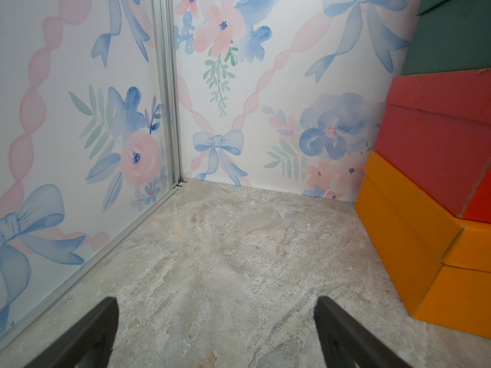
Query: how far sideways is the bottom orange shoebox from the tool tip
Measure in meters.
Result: The side-to-side move that centers the gripper on the bottom orange shoebox is 0.215 metres right.
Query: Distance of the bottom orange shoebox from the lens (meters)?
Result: The photo places the bottom orange shoebox at a depth of 0.193 metres.
